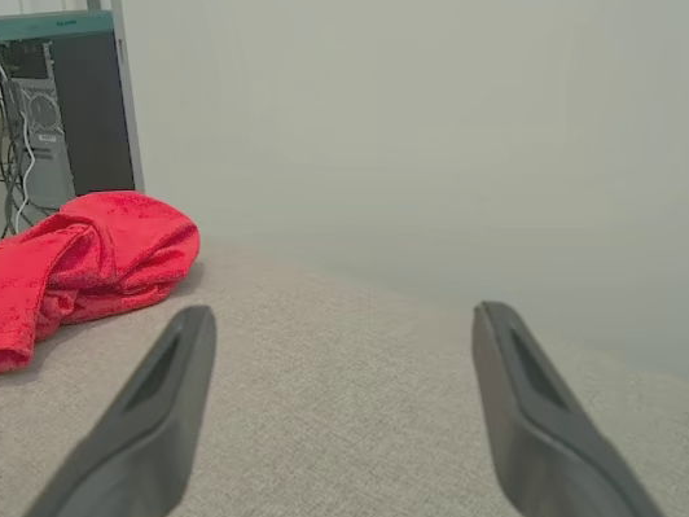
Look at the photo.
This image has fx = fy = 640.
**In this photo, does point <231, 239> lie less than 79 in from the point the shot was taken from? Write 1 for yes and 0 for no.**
1

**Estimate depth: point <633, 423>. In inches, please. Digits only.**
13.1

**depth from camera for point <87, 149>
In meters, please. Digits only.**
1.809

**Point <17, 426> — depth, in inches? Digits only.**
12.5

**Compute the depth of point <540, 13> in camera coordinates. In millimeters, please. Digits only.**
615

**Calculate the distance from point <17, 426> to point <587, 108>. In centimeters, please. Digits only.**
54.7

